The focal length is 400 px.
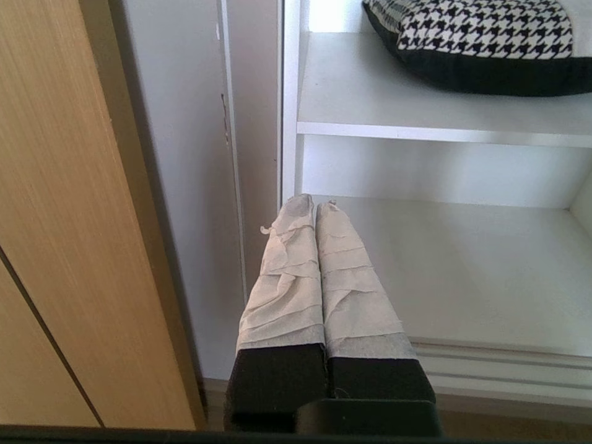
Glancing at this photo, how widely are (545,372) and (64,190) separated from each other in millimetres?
858

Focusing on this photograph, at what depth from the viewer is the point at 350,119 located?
0.558 meters

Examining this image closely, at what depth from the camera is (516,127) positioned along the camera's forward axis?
1.827ft

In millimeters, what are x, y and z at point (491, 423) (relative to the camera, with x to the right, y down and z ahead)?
(372, 387, 794)

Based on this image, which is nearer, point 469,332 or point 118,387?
point 118,387

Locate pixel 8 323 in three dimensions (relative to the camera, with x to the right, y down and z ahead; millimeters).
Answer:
(-385, 136, 519)

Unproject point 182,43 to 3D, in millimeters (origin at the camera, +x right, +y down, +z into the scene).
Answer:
(-109, -171, 387)

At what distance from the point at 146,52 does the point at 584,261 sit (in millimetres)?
1026

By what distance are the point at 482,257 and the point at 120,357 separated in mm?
803

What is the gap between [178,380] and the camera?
1.872ft

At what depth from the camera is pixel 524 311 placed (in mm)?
872

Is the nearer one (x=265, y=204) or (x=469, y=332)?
(x=265, y=204)

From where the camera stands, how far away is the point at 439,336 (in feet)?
2.698

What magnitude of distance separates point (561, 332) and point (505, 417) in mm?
204

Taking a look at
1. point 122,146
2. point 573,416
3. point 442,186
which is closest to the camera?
point 122,146

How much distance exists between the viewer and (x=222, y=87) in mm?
410

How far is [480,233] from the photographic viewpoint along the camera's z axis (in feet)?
3.362

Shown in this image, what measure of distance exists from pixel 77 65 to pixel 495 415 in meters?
0.887

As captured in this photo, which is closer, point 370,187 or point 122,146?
point 122,146

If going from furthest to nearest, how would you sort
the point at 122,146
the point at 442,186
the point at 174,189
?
the point at 442,186, the point at 174,189, the point at 122,146

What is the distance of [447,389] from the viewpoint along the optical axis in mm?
753

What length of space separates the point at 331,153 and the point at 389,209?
209 millimetres

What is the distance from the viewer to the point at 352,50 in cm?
77.1
